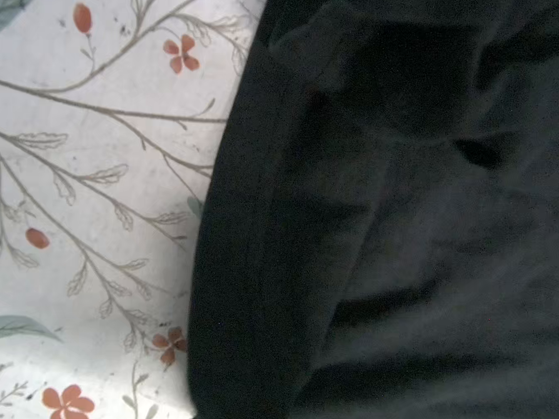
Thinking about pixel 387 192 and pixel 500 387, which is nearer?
pixel 387 192

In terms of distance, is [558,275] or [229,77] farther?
[558,275]

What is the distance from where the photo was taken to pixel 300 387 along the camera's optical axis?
0.381 feet

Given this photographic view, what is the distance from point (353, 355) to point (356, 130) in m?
0.08

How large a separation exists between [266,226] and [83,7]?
9.3cm

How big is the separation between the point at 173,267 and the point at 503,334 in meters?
0.14

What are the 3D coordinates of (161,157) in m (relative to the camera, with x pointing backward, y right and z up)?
(-0.099, -0.044, 0.018)

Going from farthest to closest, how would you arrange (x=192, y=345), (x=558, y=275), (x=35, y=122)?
(x=558, y=275) > (x=192, y=345) > (x=35, y=122)

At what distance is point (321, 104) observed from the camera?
0.344 feet

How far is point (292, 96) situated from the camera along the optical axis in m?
0.10

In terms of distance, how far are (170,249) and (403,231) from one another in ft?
0.29

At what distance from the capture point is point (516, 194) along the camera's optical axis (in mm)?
122

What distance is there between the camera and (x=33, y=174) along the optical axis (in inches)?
3.40

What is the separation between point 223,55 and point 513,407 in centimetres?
19.3

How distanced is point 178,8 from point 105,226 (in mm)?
76

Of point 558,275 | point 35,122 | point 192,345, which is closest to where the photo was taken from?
point 35,122

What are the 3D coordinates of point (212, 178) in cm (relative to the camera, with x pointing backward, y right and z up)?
(-10.4, -2.6, 1.1)

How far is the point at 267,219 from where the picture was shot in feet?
0.35

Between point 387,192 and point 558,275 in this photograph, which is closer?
point 387,192

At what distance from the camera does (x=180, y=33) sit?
3.81 inches

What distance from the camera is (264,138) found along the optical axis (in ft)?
0.34

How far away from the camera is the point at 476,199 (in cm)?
11.6

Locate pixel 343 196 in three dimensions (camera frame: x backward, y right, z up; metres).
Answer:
(-0.107, 0.022, 0.004)
